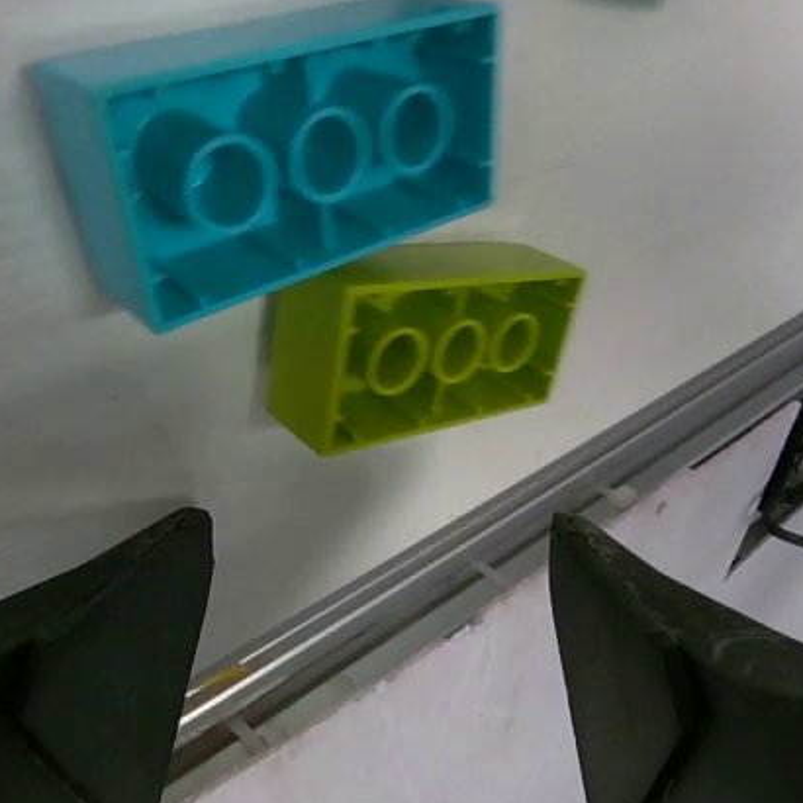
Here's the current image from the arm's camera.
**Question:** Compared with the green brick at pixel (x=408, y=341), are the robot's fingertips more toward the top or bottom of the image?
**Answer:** Bottom

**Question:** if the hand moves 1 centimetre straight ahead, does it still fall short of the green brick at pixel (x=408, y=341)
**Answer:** Yes

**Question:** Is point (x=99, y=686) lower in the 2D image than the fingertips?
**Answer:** Yes

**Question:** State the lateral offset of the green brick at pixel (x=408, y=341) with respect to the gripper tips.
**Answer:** Right: 0.6 centimetres

